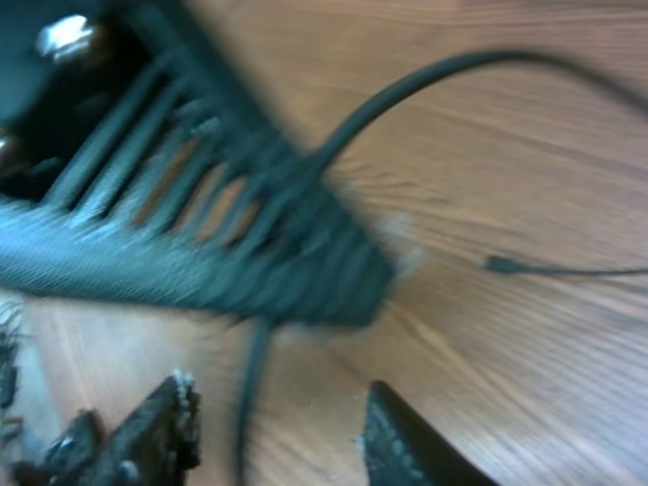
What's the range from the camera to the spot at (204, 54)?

6.9 centimeters

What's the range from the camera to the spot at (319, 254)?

7.1 centimeters

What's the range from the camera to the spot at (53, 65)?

6.4 centimeters

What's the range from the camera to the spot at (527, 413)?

35.4 centimeters

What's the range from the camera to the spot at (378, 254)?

7.5 centimeters

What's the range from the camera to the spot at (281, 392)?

46.3 centimeters

